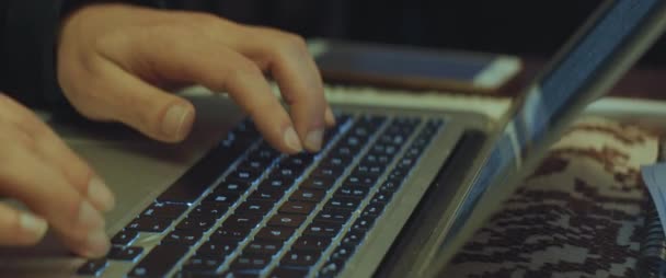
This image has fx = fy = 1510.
Relative to the camera, the white smartphone sits at a depth of 0.936m.
